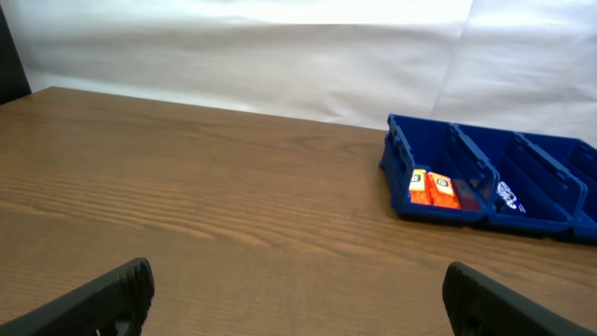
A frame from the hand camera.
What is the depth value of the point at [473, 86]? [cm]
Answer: 54.8 cm.
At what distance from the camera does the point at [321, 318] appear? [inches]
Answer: 10.4 in.
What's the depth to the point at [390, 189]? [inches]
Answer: 17.4 in.
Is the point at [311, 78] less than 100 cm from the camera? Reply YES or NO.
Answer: YES.
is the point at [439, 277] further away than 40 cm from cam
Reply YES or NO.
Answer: NO.
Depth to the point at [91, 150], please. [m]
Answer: 0.448 m.
